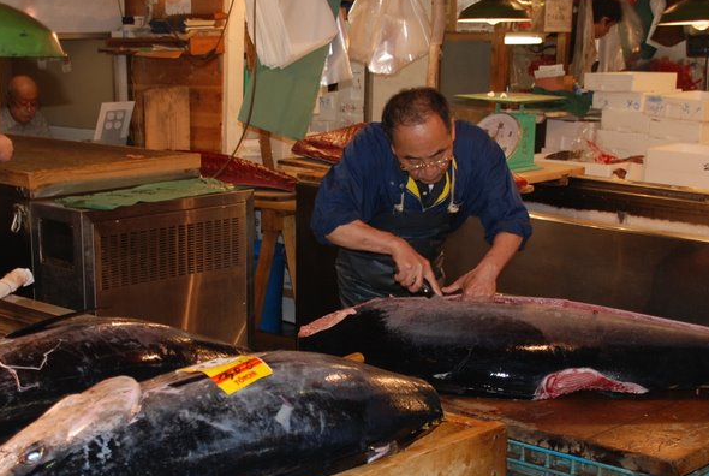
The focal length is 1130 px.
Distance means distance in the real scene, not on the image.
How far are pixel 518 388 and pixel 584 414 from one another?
22 cm

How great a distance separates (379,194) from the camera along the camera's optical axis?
4.49 meters

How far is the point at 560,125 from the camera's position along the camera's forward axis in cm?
782

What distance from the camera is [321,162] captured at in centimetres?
648

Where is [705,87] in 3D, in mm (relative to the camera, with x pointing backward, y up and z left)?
(-11387, 1470, -3439)

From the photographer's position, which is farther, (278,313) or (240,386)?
(278,313)

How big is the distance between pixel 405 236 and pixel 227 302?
1.55 m

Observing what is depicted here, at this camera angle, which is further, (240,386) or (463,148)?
(463,148)

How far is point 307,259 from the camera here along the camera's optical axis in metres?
6.50

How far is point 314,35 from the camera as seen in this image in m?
6.07

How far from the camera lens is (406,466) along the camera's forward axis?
235 centimetres

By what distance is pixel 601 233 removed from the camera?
17.5 ft

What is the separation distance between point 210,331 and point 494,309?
246cm

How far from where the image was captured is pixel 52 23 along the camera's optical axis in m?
8.09

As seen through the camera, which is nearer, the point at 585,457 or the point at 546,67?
the point at 585,457

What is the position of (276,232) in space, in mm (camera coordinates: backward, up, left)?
(-6814, 32, 470)

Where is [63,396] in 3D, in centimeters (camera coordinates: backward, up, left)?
(-231, -33, 61)

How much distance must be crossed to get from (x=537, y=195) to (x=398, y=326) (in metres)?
3.13

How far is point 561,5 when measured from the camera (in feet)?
33.3

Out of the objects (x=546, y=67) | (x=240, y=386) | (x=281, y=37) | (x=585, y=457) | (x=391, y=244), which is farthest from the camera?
(x=546, y=67)

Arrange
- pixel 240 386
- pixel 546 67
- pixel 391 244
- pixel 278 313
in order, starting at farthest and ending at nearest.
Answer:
pixel 546 67
pixel 278 313
pixel 391 244
pixel 240 386

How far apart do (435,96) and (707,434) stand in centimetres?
164

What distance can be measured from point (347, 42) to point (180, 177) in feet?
3.99
